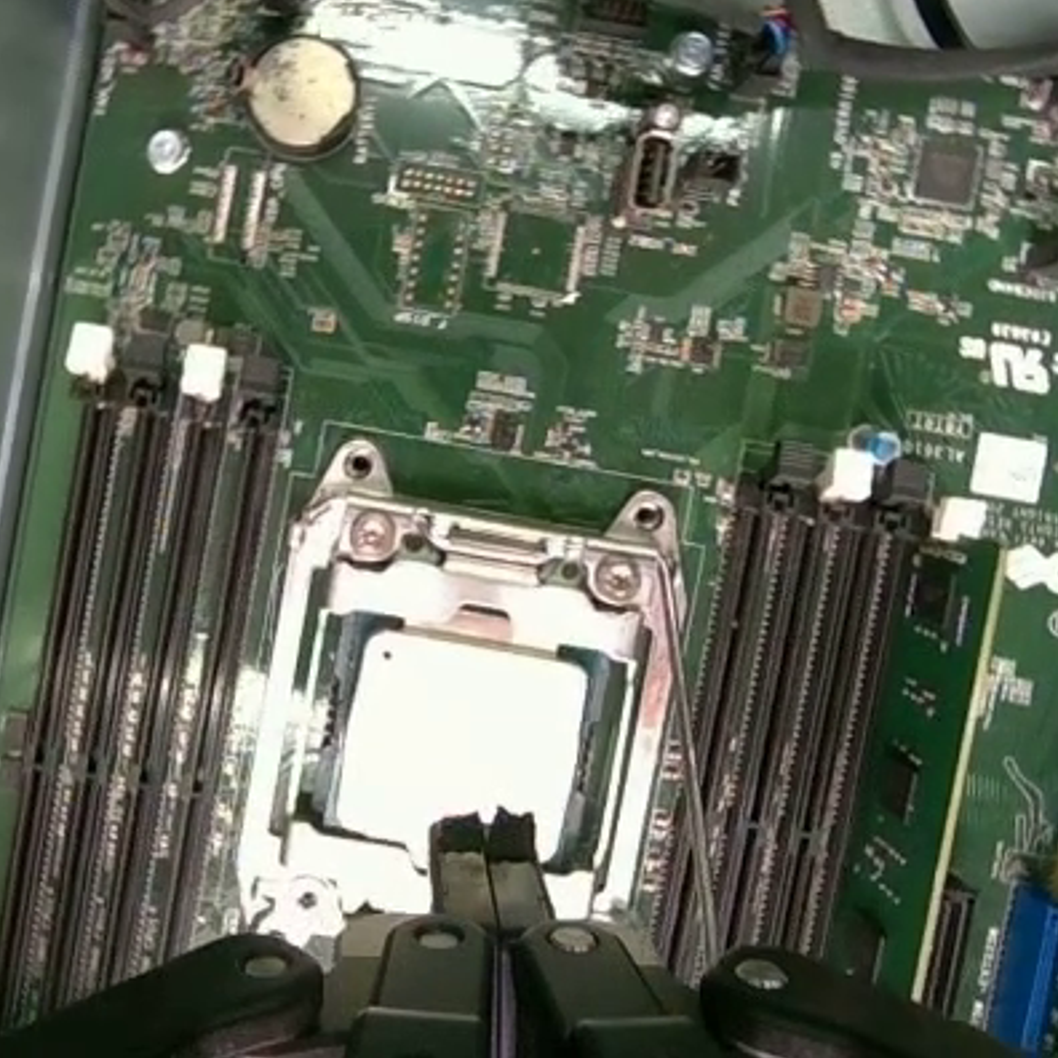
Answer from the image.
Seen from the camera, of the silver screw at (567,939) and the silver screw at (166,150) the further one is the silver screw at (166,150).
